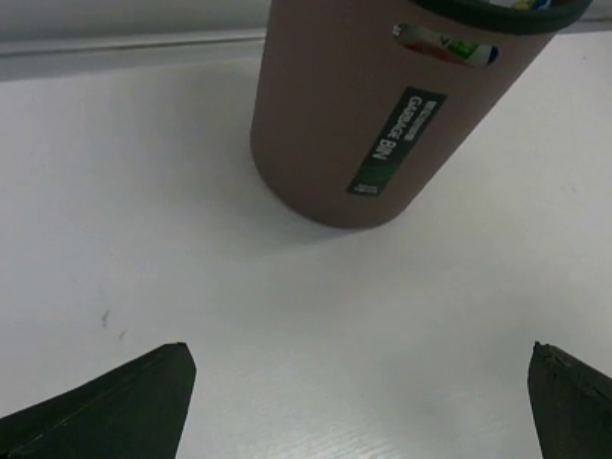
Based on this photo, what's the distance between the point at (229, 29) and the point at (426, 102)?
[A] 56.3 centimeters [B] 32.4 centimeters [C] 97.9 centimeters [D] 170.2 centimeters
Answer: [B] 32.4 centimeters
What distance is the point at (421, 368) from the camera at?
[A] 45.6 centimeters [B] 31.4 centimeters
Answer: [A] 45.6 centimeters
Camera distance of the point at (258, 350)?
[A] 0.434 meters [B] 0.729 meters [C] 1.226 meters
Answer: [A] 0.434 meters
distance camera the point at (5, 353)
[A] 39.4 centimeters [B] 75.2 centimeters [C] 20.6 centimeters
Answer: [A] 39.4 centimeters
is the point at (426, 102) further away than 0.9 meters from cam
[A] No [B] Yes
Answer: [A] No
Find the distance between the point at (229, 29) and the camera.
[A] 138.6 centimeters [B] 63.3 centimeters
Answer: [B] 63.3 centimeters
